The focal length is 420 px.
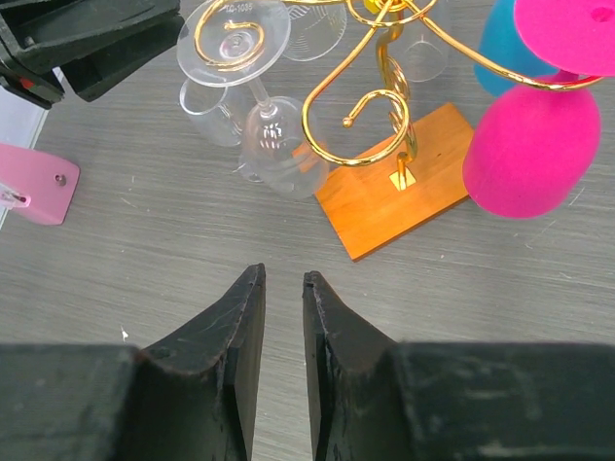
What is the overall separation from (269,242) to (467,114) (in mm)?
312

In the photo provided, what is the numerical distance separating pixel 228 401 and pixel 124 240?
62.6 centimetres

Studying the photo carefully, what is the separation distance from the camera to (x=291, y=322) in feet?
1.76

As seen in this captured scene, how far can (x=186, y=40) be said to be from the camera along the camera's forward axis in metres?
0.25

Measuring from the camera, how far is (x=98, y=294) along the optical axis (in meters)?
0.62

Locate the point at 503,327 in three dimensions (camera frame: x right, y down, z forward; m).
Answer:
(0.218, 0.108, 0.475)

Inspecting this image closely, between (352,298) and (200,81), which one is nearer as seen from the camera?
(200,81)

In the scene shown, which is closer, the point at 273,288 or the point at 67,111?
the point at 273,288

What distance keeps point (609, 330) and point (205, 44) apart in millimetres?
479

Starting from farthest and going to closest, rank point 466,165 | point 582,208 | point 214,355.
1. point 582,208
2. point 466,165
3. point 214,355

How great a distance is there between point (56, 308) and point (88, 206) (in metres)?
0.17

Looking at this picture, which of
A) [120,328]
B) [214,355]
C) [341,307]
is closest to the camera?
[214,355]

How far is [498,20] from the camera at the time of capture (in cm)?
32.7

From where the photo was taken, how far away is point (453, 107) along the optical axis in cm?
54.4

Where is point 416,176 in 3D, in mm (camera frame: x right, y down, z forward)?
(136, -67, 530)

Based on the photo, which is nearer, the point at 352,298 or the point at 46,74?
the point at 46,74

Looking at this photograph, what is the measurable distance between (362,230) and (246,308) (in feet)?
1.42

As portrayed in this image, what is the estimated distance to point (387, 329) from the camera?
0.50 m

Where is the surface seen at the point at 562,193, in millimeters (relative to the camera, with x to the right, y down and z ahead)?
(180, -26, 302)

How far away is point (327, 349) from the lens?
0.263 ft

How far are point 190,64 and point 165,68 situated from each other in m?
0.54

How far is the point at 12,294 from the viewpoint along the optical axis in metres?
0.66

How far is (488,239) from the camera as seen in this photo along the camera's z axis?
506mm
